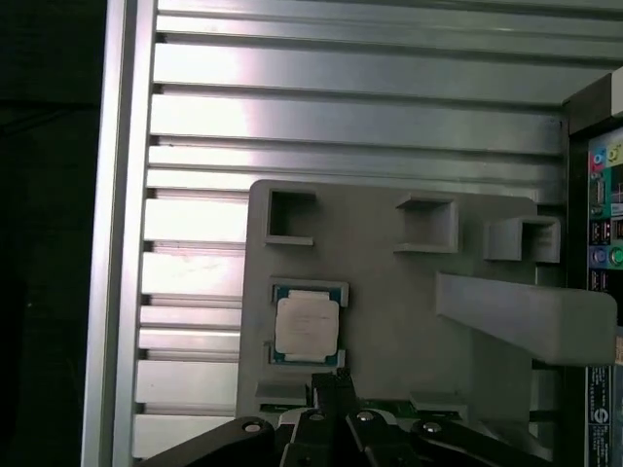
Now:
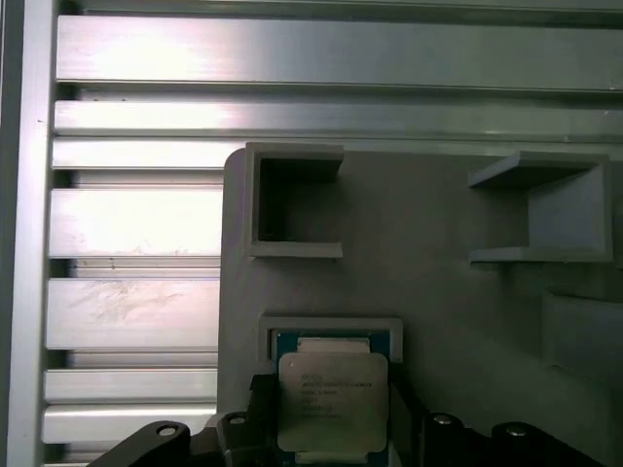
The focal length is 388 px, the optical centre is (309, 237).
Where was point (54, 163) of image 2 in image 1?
[148, 184]
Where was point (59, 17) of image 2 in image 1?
[153, 96]
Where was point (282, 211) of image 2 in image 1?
[282, 217]
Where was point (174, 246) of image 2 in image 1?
[217, 236]
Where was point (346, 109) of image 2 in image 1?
[323, 156]
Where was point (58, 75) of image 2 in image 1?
[151, 131]
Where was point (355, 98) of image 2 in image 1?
[329, 150]
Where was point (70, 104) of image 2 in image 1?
[157, 148]
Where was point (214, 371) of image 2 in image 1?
[239, 309]
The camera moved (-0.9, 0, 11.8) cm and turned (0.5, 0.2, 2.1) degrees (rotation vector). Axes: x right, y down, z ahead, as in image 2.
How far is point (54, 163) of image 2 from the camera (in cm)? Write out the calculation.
Match in image 1: (148, 184)
Lens distortion: small
With the camera's turn undone = (148, 184) rotated by (-0.5, -0.2, -2.1) degrees = (145, 193)
Disparity in x = 145 − 54 = 91 px
Pixels from centre = 145 − 309 = -164 px
Depth = (focal length × move right − pixels from centre × move ahead) ÷ disparity = (388 × (-0.9) − (-164) × 11.8) ÷ 91 = (-349.2 − (-1935.2)) ÷ 91 = 1586 ÷ 91 = 17.4 cm
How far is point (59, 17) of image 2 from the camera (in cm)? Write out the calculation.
Match in image 1: (153, 96)
Lens distortion: small
With the camera's turn undone = (153, 96) rotated by (-0.5, -0.2, -2.1) degrees = (147, 105)
Disparity in x = 147 − 59 = 88 px
Pixels from centre = 147 − 309 = -162 px
Depth = (focal length × move right − pixels from centre × move ahead) ÷ disparity = (388 × (-0.9) − (-162) × 11.8) ÷ 88 = (-349.2 − (-1911.6)) ÷ 88 = 1562.4 ÷ 88 = 17.8 cm
